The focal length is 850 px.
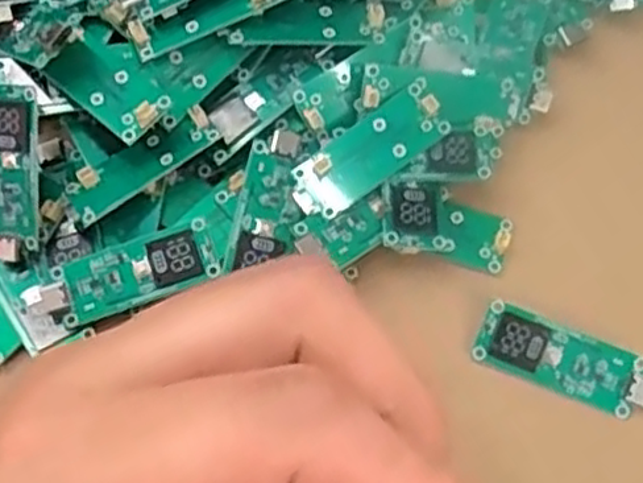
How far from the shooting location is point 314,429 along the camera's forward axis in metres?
0.118

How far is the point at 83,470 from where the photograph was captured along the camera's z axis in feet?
0.390

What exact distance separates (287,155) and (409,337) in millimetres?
66

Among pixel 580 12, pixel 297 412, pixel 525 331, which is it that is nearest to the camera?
pixel 297 412

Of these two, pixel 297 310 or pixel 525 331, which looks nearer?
pixel 297 310

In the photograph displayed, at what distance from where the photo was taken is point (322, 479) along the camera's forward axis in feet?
0.390

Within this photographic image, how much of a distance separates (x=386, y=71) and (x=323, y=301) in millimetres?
143

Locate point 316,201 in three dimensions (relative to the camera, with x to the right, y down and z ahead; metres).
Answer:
(-0.001, -0.012, 0.255)

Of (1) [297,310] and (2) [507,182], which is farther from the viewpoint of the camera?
(2) [507,182]

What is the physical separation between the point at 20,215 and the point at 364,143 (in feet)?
0.345

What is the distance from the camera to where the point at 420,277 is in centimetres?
25.9

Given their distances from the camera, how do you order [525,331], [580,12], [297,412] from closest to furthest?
[297,412] < [525,331] < [580,12]

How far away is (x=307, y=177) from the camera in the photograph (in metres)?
0.255

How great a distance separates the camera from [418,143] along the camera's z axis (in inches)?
10.19

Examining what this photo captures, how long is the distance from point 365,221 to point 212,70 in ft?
0.218

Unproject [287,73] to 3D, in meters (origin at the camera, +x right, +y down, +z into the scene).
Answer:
(-0.011, -0.053, 0.268)

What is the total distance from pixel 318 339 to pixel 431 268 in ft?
0.435

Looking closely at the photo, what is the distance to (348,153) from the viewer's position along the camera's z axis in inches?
10.14

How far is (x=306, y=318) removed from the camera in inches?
5.20

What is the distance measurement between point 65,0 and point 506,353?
16.8 cm

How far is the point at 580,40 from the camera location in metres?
0.288

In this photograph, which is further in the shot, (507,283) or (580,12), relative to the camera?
(580,12)

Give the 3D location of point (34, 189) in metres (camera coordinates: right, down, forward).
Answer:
(-0.085, -0.015, 0.256)
